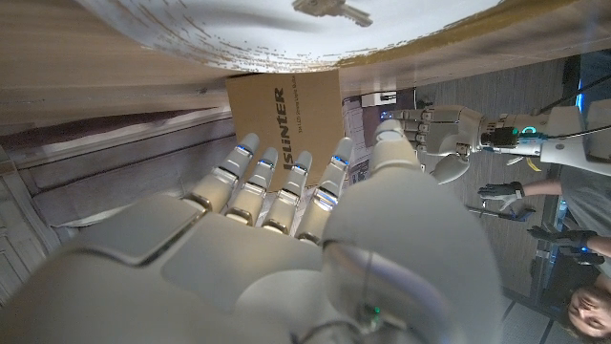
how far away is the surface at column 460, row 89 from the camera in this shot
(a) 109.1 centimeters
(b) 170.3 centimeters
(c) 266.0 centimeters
b
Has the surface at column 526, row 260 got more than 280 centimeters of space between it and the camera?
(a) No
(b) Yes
a
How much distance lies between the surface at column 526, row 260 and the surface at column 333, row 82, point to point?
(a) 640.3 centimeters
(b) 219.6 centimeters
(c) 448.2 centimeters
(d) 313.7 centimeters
b
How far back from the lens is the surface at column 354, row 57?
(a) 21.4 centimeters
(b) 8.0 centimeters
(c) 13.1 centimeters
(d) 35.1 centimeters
a
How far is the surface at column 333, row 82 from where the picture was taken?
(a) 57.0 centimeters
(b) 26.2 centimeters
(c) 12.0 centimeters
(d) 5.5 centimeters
b
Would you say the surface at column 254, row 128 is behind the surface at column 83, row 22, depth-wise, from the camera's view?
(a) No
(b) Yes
b
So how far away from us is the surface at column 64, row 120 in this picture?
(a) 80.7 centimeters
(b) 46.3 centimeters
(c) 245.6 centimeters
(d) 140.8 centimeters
b
